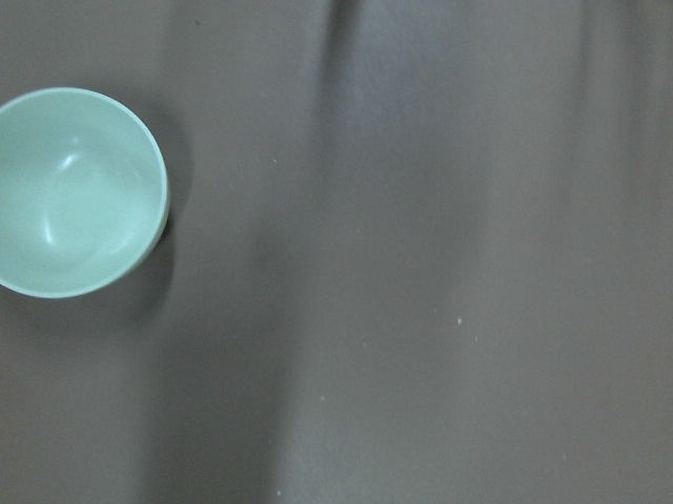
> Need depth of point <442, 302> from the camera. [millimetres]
360mm
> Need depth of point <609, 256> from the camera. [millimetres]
367mm
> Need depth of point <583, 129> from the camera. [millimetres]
378mm
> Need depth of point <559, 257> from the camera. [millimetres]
366mm
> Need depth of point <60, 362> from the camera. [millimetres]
346mm
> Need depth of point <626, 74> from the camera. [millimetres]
383mm
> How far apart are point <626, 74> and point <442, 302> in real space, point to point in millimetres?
235mm
